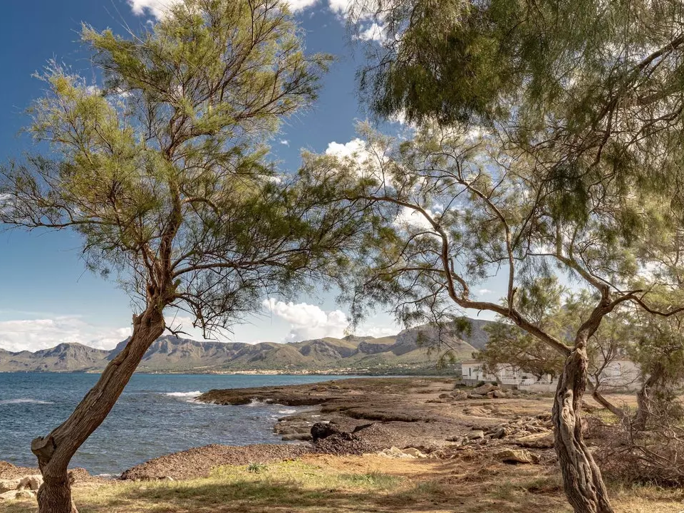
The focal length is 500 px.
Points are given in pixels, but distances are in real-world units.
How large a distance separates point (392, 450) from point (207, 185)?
11399 mm

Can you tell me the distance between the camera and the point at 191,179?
263 inches

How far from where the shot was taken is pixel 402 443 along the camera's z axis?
17.9 meters

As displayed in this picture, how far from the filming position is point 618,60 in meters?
4.06

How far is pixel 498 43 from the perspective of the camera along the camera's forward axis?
480 centimetres

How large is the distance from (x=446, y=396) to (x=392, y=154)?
3166 centimetres

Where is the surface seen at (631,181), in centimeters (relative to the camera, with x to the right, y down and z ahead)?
(304, -80, 563)

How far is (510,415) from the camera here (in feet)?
83.2

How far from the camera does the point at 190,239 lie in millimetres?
6524

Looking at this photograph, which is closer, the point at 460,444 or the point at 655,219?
the point at 655,219

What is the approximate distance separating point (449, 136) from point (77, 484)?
1062cm

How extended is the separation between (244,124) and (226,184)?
1111mm

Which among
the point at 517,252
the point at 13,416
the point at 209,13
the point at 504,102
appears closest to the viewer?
the point at 504,102

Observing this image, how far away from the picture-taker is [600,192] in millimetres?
6183

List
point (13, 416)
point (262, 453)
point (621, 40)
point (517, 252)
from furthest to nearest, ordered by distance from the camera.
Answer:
point (13, 416), point (262, 453), point (517, 252), point (621, 40)

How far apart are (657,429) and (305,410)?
88.8 ft

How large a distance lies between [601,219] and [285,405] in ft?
115

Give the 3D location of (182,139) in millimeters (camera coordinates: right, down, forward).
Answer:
(-2219, -1629, 6839)

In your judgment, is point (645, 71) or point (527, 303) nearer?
point (645, 71)

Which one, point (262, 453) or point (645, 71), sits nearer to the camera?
point (645, 71)

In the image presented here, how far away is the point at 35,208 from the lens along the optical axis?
6.43 m

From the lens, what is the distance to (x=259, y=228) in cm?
639

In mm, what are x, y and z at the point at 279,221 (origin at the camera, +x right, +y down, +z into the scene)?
(-798, -446, 6329)
